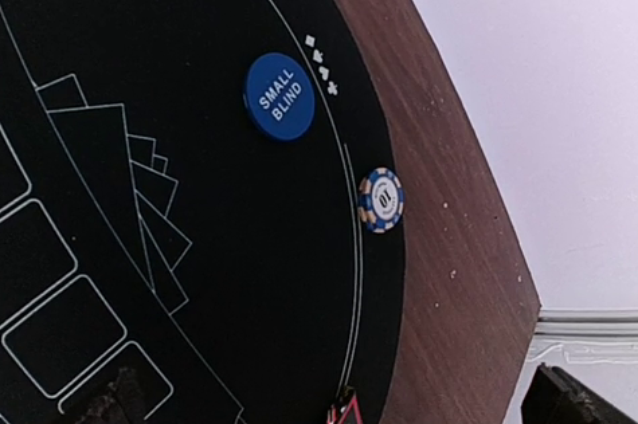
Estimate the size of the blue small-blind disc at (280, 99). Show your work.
Real size ≈ 4.8 cm
Edge pixels: (280, 54), (280, 140)
Size in pixels = 140 - 54 = 86 px
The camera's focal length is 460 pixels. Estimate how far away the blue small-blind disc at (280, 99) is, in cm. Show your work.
Distance = focal length · real size / size in pixels = 460 · 4.8 / 86 = 25.7 cm
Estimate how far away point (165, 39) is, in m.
0.20
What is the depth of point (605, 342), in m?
0.49
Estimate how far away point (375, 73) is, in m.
0.32
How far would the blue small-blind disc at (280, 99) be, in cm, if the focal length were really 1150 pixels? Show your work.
Distance = focal length · real size / size in pixels = 1150 · 4.8 / 86 = 64.2 cm
